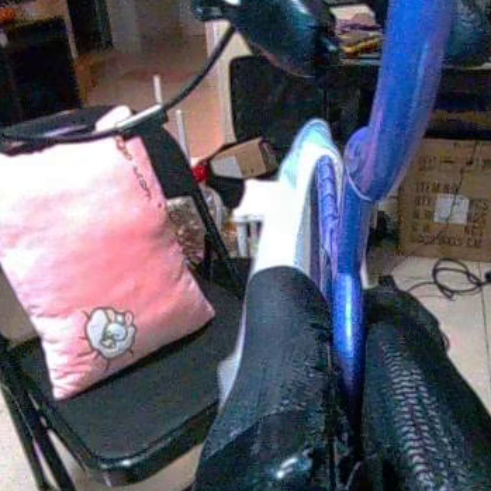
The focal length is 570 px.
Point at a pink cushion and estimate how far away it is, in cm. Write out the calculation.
Pixel: (83, 272)
Opposite edges: (6, 278), (166, 208)
Size in pixels = √((166 - 6)² + (278 - 208)²) = 175 px
Physical size ≈ 25.1 cm
Depth = focal length · physical size / size in pixels = 570 · 25.1 / 175 = 81.8 cm
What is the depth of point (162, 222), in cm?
90.6
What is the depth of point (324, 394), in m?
0.064
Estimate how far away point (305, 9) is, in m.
0.151
